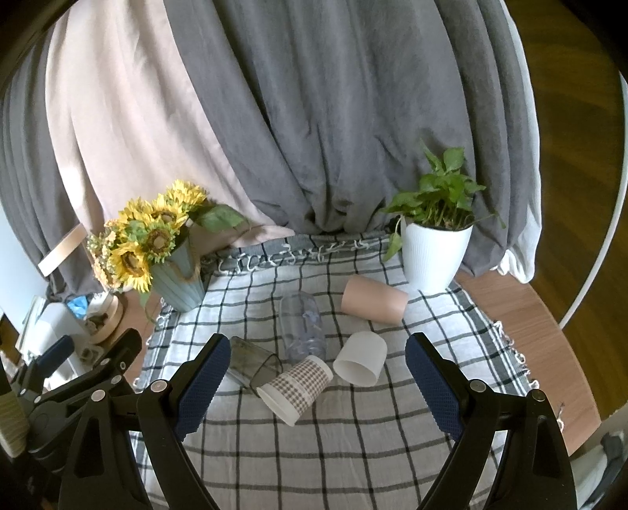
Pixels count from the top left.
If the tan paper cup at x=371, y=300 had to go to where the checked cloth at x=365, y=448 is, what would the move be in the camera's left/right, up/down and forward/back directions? 0.026m to the left, 0.184m down, 0.138m back
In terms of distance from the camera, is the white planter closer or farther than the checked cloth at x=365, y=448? farther
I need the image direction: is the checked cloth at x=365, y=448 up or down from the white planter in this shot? down
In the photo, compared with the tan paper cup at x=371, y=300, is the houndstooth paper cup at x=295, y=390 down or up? down
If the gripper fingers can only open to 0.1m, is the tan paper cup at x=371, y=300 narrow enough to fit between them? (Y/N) Y
